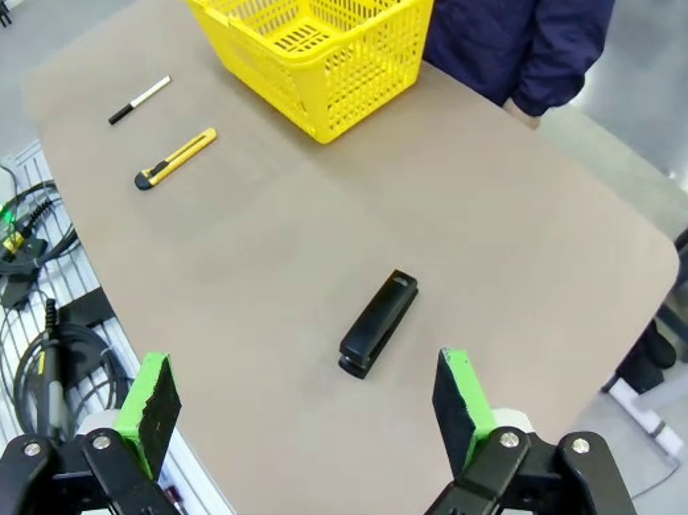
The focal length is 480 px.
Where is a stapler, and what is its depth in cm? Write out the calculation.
Location: (379, 324)
Endpoints: (346, 370), (406, 275)
Apparent span = √((406 − 346)² + (370 − 275)²) = 112 px
Actual span ≈ 11.8 cm
Distance from the camera = focal length × actual span ÷ apparent span = 480 × 11.8 ÷ 112 = 50.6 cm
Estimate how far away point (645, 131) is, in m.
1.664
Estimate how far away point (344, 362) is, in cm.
48.3
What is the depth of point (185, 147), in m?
0.704
